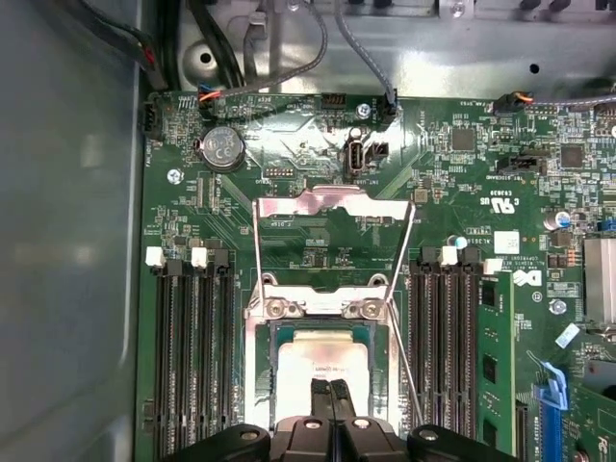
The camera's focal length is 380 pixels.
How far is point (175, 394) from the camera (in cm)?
18.3
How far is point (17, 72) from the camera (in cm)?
10.9
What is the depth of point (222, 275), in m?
0.181
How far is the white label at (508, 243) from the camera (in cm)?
19.8
